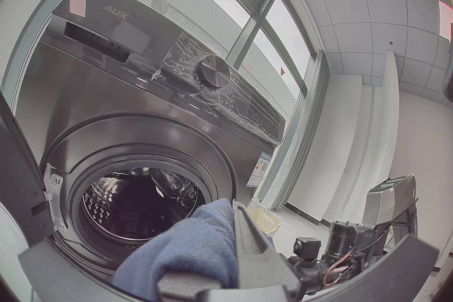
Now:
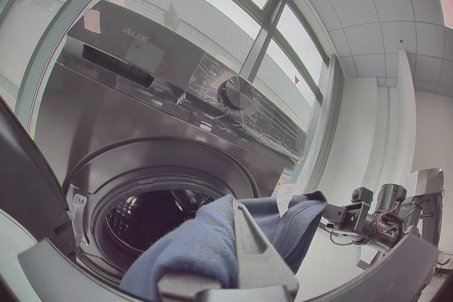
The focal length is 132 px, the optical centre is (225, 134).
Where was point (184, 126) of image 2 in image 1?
[160, 103]
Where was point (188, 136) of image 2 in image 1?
[163, 113]
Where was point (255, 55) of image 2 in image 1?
[242, 43]
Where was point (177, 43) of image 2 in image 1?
[156, 20]
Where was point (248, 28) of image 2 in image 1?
[237, 17]
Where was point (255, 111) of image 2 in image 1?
[232, 91]
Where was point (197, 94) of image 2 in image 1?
[172, 70]
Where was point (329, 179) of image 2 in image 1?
[309, 170]
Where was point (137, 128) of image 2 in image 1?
[111, 104]
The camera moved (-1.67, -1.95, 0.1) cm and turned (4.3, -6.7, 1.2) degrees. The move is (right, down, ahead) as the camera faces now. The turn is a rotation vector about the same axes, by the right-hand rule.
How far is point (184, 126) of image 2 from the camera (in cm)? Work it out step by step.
Same point in image 1: (160, 103)
Lens distortion: too large to triangulate
Depth by eye ~ 19.6 cm
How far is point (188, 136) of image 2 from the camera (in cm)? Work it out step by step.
Same point in image 1: (163, 113)
Lens distortion: too large to triangulate
Depth by eye ~ 20.2 cm
